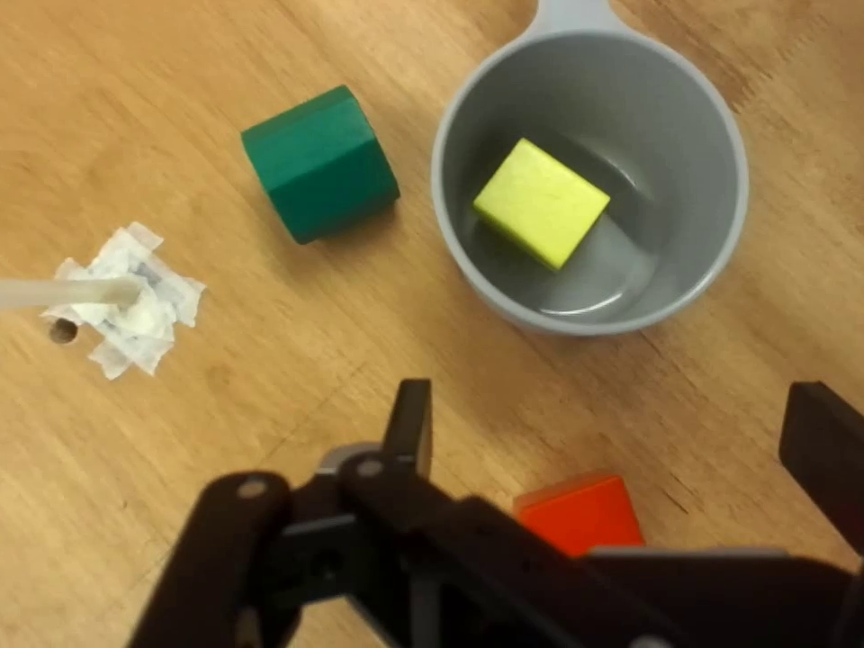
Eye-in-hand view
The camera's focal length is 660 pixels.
- If every pixel's x is replaced by the image width minus x, which side of the cube at pixel x=583, y=517 does the green block at pixel x=322, y=164 land on, right or left?
= right
- Someone behind the camera has a finger on the green block at pixel x=322, y=164. Should I tell them to slide it left or right to reach the cube at pixel x=583, y=517?
= right
